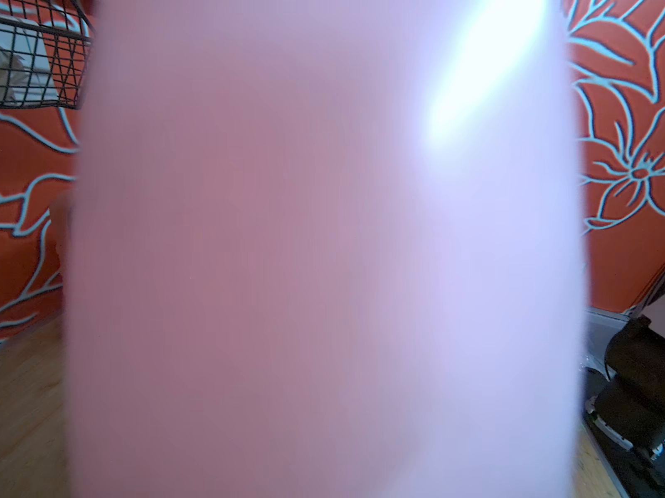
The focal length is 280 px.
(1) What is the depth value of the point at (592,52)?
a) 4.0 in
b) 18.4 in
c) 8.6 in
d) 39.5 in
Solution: b
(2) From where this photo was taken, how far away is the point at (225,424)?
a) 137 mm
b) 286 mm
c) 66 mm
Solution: c
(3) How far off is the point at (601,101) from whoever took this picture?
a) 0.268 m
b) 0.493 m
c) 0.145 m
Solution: b
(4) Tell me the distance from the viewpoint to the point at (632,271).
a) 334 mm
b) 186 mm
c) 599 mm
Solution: c
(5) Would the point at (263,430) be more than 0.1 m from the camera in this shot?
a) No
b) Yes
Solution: a
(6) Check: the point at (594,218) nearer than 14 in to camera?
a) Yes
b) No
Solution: b
